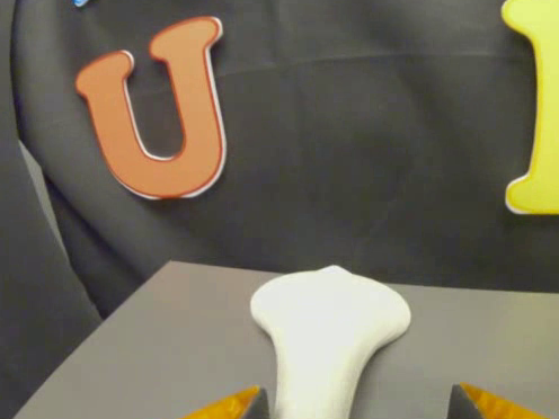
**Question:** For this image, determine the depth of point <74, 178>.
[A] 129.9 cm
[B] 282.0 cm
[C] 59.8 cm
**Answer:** C

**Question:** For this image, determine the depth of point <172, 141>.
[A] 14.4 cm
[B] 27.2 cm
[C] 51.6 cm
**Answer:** C

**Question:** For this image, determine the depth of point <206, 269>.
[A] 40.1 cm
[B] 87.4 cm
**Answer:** A

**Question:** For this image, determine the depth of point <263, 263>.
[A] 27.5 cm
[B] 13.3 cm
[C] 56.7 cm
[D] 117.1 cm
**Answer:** C

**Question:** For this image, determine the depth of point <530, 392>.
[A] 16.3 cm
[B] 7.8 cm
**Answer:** A

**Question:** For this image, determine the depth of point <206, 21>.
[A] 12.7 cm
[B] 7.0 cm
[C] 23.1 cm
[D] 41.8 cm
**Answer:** D

